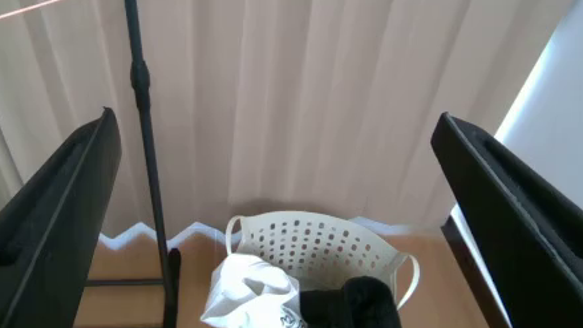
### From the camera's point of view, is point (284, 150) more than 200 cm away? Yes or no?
No.

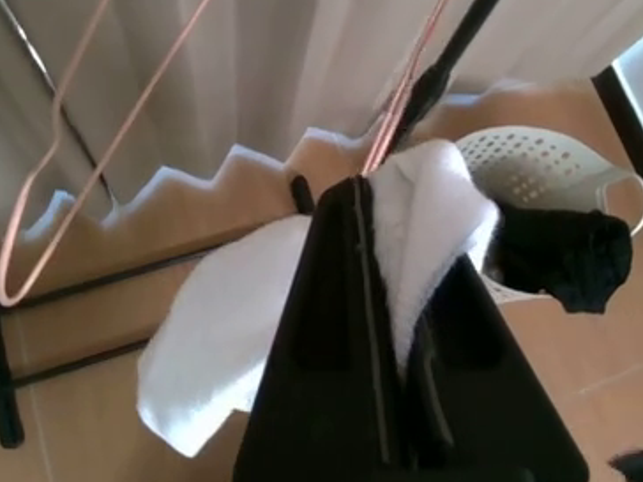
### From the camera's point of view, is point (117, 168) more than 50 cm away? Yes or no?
Yes.

